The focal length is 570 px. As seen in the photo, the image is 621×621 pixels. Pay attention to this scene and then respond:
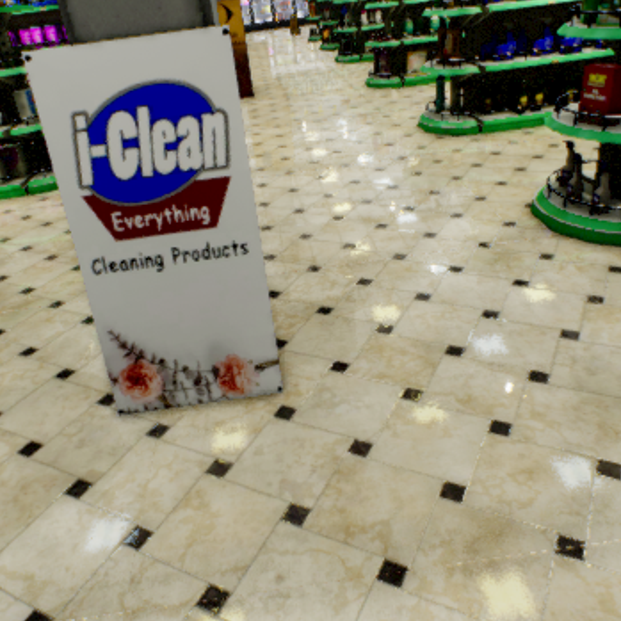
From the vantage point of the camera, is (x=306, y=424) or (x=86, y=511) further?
(x=306, y=424)

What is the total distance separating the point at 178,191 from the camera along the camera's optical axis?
2.55 m

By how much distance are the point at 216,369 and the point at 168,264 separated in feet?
1.90

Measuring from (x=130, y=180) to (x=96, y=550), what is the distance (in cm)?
155

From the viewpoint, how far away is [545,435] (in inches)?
97.6

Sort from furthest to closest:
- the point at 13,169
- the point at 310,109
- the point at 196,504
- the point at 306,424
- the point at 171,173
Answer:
the point at 310,109 > the point at 13,169 > the point at 306,424 > the point at 171,173 > the point at 196,504

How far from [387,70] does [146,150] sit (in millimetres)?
8754

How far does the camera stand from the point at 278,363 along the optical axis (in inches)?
113

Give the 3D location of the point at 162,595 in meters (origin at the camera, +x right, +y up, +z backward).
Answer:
(-0.52, -1.00, -1.98)

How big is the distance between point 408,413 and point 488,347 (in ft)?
2.28

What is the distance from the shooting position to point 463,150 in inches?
251

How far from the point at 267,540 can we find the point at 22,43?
33.9 feet

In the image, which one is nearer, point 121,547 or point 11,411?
point 121,547

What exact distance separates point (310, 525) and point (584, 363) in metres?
1.64

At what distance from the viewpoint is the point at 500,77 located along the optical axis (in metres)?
7.15

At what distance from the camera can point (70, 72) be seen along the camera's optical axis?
2.35 m

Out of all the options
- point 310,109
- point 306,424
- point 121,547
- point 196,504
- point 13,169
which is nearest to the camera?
point 121,547

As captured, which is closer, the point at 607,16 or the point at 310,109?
the point at 607,16

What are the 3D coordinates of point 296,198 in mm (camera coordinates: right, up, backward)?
(-148, 1088, -5554)

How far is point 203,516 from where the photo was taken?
2260 millimetres

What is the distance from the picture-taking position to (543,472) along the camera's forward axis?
2.30m

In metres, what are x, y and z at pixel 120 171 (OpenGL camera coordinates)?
(-0.84, 0.61, -2.50)

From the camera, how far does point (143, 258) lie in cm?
264
